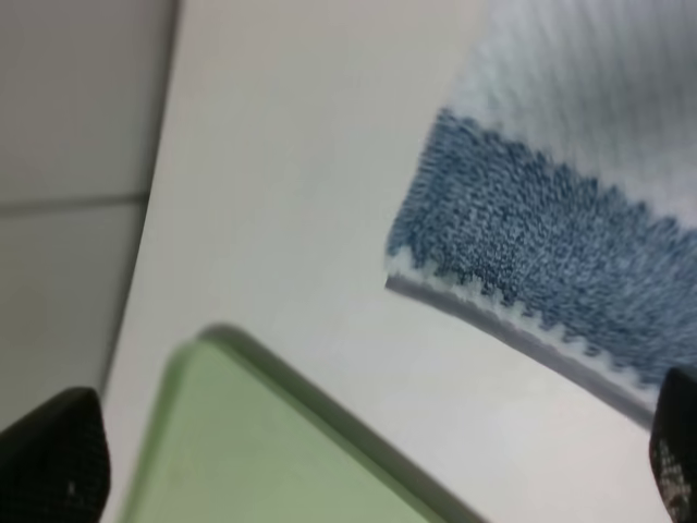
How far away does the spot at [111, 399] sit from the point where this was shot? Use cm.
40.5 cm
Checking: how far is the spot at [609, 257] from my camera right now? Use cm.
20.4 cm
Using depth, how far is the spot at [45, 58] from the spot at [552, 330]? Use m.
0.249 m
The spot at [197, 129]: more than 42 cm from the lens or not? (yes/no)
no
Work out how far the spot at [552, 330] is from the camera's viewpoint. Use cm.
21.4 cm
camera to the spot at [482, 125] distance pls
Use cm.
21.1 cm
